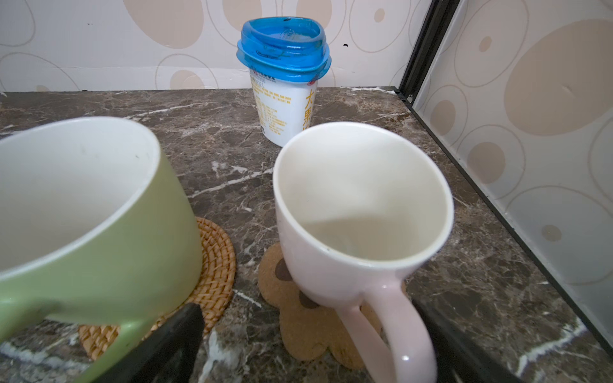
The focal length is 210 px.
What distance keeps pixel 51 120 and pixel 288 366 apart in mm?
402

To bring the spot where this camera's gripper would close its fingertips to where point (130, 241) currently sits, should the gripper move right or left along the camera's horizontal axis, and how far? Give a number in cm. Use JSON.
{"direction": "left", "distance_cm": 7.1}

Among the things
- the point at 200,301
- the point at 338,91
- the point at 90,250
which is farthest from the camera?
the point at 338,91

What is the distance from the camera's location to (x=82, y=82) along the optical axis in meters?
0.359

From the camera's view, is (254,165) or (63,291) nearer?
(63,291)

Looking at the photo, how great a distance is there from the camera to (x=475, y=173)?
337 millimetres

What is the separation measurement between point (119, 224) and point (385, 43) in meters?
0.463

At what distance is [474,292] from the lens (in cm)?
18.0

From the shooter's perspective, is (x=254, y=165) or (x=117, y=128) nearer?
(x=117, y=128)

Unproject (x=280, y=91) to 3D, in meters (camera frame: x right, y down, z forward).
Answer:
(-0.024, -0.092, 0.213)

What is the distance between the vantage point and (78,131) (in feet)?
0.371

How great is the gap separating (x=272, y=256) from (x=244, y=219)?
0.162ft

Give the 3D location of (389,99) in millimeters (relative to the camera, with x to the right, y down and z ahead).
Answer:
(145, -147, 374)

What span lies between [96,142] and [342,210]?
0.505ft

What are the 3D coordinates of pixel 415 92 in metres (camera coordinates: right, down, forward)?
(0.224, -0.186, 0.437)

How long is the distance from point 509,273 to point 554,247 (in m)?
0.120

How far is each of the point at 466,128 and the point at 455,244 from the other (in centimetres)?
22.8

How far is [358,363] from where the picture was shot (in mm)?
143

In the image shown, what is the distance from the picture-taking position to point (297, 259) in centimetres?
9.8

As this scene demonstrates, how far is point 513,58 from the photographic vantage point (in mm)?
275

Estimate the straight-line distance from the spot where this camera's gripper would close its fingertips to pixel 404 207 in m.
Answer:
0.075

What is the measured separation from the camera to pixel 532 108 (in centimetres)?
26.0

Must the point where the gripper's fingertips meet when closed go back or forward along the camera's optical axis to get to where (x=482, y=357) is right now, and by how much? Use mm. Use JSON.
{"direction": "back", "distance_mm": 33}

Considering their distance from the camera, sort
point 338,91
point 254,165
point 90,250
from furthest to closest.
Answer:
1. point 338,91
2. point 254,165
3. point 90,250

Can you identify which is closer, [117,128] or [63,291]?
[63,291]

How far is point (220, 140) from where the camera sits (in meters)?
0.280

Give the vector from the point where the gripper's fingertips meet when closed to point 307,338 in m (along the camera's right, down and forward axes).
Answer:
(0.001, 0.045, 0.054)
